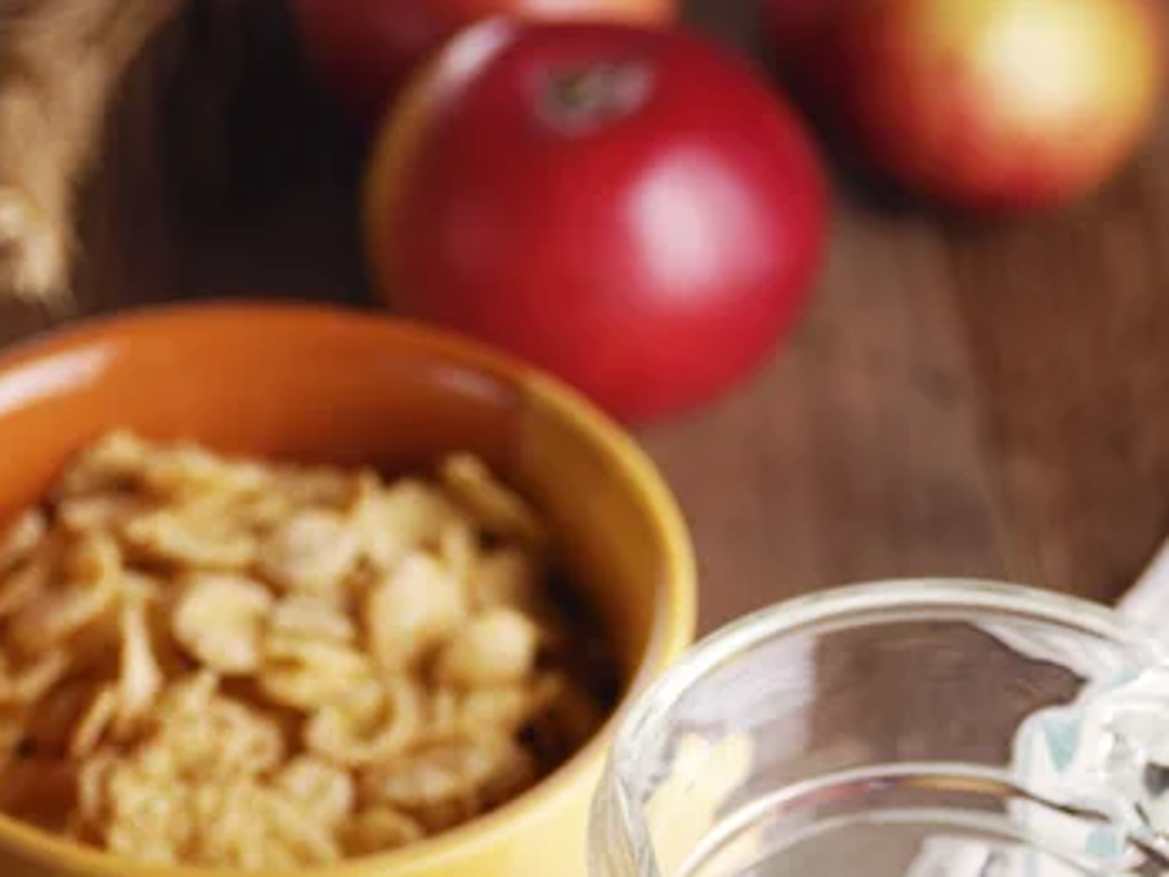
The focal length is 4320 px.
### Please work out how wide the red apple seen at (599, 206) is.
A. 4cm
B. 7cm
B

### Report the depth value at the red apple seen at (599, 206).
A. 130cm
B. 69cm
B

